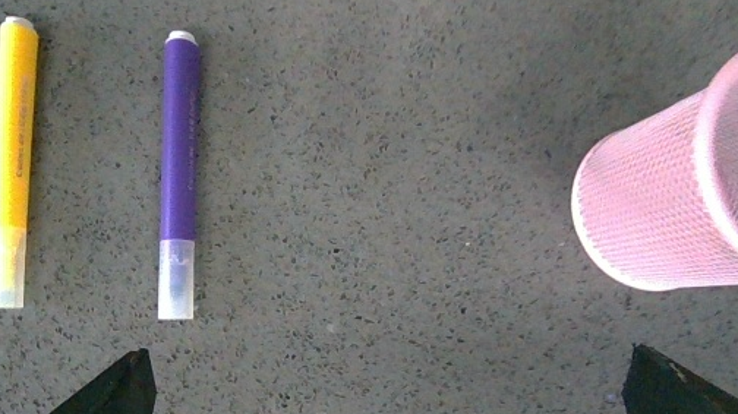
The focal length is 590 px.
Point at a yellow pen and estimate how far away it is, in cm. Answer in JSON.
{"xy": [16, 34], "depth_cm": 26.1}
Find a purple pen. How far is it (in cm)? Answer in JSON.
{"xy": [183, 56], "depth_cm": 26.6}
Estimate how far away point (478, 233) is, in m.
0.27
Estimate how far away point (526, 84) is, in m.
0.29
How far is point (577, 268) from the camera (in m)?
0.28
